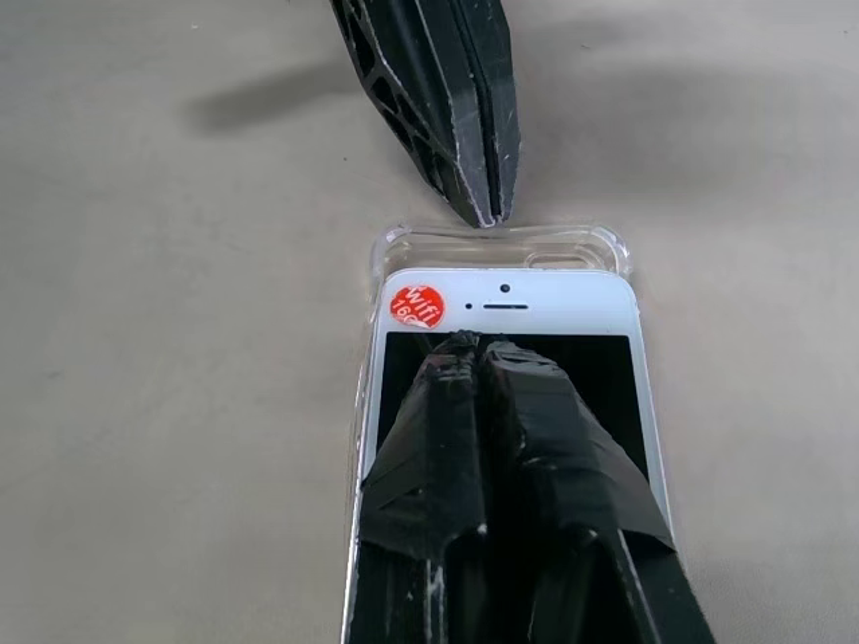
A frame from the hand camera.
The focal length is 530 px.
Question: To lose sight of the white smartphone as quickly as possible by panning, which way should the camera go, left or right?
Answer: Left

Question: If this photo were printed as a transparency, would the white smartphone appear on the right or left when viewed face-down?
Answer: Left

